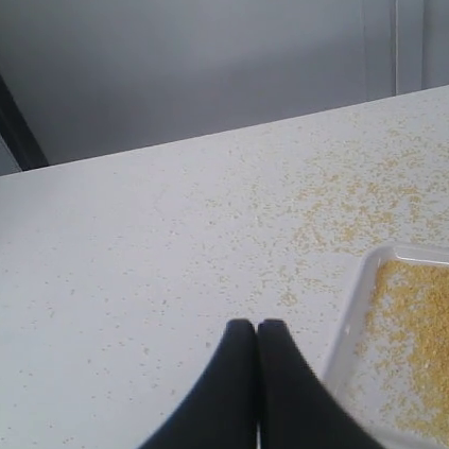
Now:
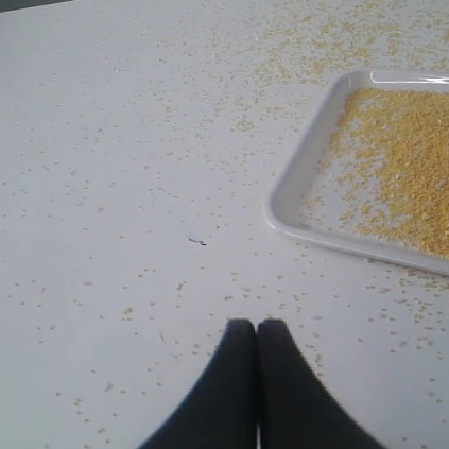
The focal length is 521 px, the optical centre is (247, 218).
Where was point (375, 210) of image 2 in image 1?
[410, 402]
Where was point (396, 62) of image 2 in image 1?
[418, 230]
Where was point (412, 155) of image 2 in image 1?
[438, 342]
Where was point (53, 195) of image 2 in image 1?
[132, 376]
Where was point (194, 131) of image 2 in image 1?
[246, 305]
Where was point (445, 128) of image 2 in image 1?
out of view
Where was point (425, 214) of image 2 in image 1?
out of view
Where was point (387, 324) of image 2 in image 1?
out of view
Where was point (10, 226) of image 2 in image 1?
[98, 409]
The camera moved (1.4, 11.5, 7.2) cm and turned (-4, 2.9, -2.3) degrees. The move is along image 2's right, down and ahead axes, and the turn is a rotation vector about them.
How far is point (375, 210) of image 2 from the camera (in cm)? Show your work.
In image 1: (410, 402)
Lens distortion: small
Without the rotation = (410, 402) rotated by (4, -2.9, 2.3) degrees = (372, 365)
Parallax in y = 365 - 210 = 155 px
Pixels from centre = 365 - 218 = 147 px
Depth = (focal length × move down - pixels from centre × move ahead) / parallax = (521 × 11.5 - 147 × 7.2) / 155 = (5991.5 - 1058.4) / 155 = 4933.1 / 155 = 31.8 cm
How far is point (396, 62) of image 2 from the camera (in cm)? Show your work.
In image 1: (418, 230)
Lens distortion: small
Without the rotation = (418, 230) rotated by (4, -2.9, 2.3) degrees = (389, 200)
Parallax in y = 200 - 62 = 138 px
Pixels from centre = 200 - 218 = -18 px
Depth = (focal length × move down - pixels from centre × move ahead) / parallax = (521 × 11.5 - (-18) × 7.2) / 138 = (5991.5 - (-129.6)) / 138 = 6121.1 / 138 = 44.4 cm
